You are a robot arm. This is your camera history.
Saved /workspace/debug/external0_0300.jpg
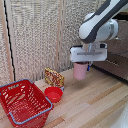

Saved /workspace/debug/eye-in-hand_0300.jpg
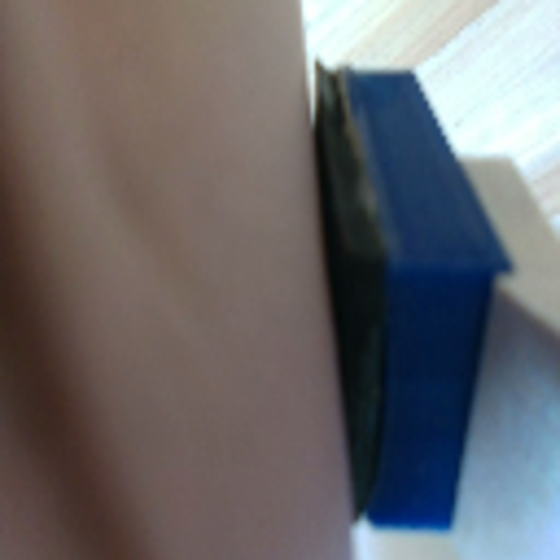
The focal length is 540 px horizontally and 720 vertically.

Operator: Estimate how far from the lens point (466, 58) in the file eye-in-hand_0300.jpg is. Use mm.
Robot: Roughly 253 mm from the viewpoint.
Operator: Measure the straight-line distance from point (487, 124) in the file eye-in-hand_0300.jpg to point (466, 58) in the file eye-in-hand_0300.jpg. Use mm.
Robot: About 29 mm.
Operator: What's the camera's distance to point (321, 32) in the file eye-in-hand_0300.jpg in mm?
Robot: Approximately 248 mm.
